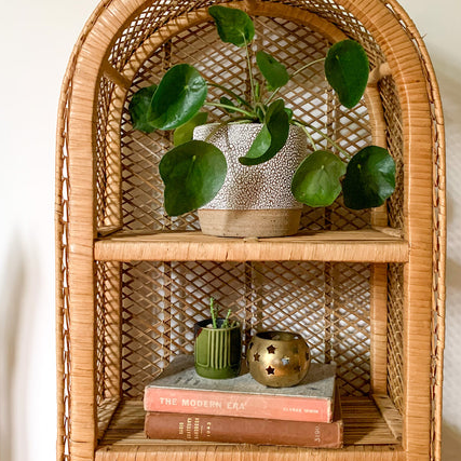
**Question:** What is the maximum extent of the orange book at pixel column 246, row 429 in inches? Don't use digits.
**Answer:** nine inches

**Question:** What is the maximum extent of the pink book at pixel column 242, row 395 in inches? Don't use digits.
**Answer:** nine inches

**Question:** If I drew a straight line from the pink book at pixel column 242, row 395 to the white pot with black dots at pixel column 253, row 185, how long would it be in inches? Don't use digits.
**Answer:** ten inches

**Question:** Looking at the brass star candle holder at pixel column 278, row 357, how wide is it in inches? Don't use digits.
**Answer:** three inches

**Question:** Not the length, the width: how wide is the white pot with black dots at pixel column 253, row 185 in inches? Don't use digits.
**Answer:** five inches

**Question:** What's the as-the-crow-flies distance from the small green ribbed planter at pixel column 217, row 350 to the brass star candle holder at pixel column 278, row 357 in inches? Don't use digits.
**Answer:** three inches

**Question:** gripper aperture needed for the small green ribbed planter at pixel column 217, row 350 in inches? Don't use digits.
**Answer:** two inches

**Question:** Depth to the orange book at pixel column 246, row 429, please. Give it in inches. Don't use digits.
**Answer:** forty-one inches

